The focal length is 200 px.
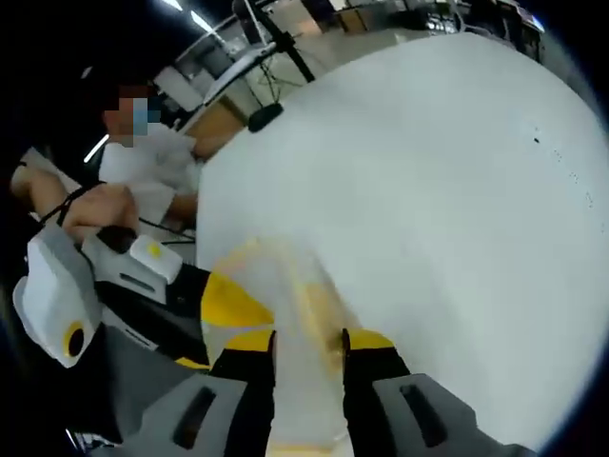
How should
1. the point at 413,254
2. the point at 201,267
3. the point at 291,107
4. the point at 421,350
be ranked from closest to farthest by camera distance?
the point at 421,350
the point at 413,254
the point at 201,267
the point at 291,107

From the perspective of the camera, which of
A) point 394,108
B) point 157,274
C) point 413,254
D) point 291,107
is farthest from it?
point 291,107

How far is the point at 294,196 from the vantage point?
27.8 centimetres

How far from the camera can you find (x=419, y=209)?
18.7cm

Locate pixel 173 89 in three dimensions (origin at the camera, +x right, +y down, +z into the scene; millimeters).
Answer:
(-1671, -1824, 1583)

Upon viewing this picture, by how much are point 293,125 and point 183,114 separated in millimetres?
2349

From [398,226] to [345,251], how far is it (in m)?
0.062

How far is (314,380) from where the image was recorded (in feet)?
0.548

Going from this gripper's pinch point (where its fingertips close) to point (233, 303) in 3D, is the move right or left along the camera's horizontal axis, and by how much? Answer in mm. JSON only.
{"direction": "left", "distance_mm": 54}

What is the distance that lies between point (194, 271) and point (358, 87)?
1.446 ft

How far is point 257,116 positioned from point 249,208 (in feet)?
0.856

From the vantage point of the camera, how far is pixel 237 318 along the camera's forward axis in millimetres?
107

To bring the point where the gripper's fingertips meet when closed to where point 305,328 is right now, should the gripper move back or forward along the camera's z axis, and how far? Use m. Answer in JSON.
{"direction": "forward", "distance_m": 0.067}

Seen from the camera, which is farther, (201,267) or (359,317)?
(201,267)

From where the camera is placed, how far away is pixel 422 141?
0.214 metres

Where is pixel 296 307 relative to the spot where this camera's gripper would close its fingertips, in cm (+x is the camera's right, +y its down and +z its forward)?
(-2.4, 2.3, 8.3)

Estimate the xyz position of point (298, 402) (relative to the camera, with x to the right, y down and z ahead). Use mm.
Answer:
(-10, 180, 162)

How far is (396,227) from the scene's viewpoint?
193mm

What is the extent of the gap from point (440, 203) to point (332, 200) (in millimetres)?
128

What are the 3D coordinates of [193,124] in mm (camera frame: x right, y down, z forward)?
(-1032, -1005, 1409)

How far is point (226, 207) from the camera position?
35.7cm

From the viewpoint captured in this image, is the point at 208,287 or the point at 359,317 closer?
the point at 208,287

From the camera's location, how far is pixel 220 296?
0.334 feet

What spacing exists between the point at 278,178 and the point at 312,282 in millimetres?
182

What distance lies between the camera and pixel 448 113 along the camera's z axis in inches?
8.14

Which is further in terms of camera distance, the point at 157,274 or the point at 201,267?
the point at 201,267

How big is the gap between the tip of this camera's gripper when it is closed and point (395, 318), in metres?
0.078
